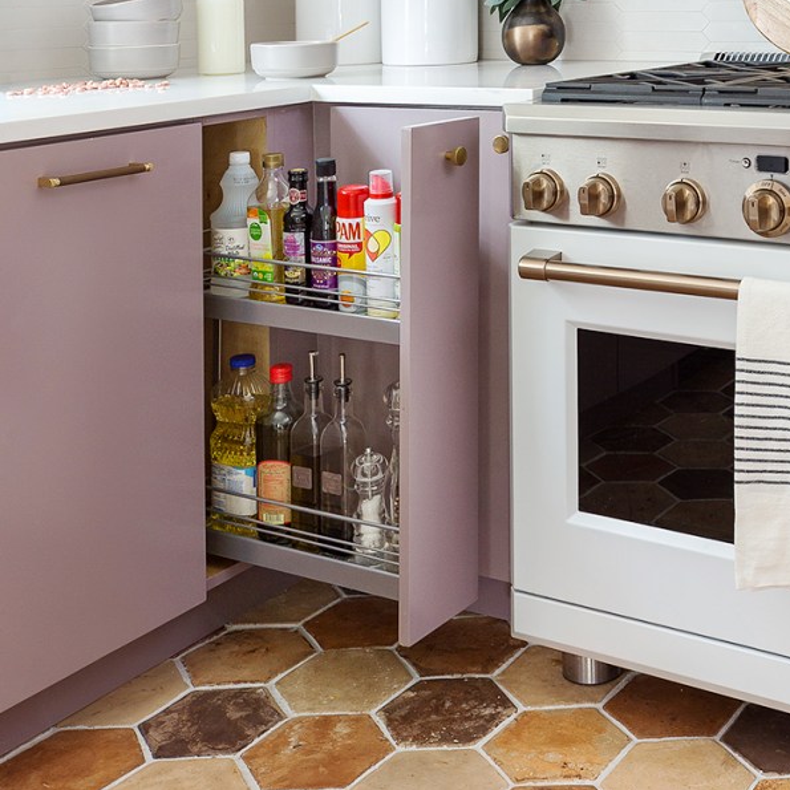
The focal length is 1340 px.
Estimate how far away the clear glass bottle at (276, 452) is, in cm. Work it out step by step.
Edges: (279, 363), (270, 541)
Real span ≈ 29.6 cm
Span in pixels = √((279 - 270)² + (541 - 363)²) = 178 px
Distance from the camera = focal length × real span / span in pixels = 1340 × 29.6 / 178 = 222.8 cm
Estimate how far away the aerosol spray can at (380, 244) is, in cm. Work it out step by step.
Edges: (381, 169), (380, 317)
Real span ≈ 22.8 cm
Span in pixels = √((381 - 380)² + (317 - 169)²) = 148 px
Distance from the camera = focal length × real span / span in pixels = 1340 × 22.8 / 148 = 206.4 cm
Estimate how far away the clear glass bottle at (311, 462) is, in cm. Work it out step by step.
Edges: (312, 351), (302, 548)
Real span ≈ 33.0 cm
Span in pixels = √((312 - 302)² + (548 - 351)²) = 197 px
Distance from the camera = focal length × real span / span in pixels = 1340 × 33.0 / 197 = 224.5 cm
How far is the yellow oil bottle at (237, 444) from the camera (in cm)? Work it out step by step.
Edges: (243, 353), (229, 531)
Real span ≈ 29.8 cm
Span in pixels = √((243 - 229)² + (531 - 353)²) = 179 px
Distance from the camera = focal length × real span / span in pixels = 1340 × 29.8 / 179 = 223.1 cm
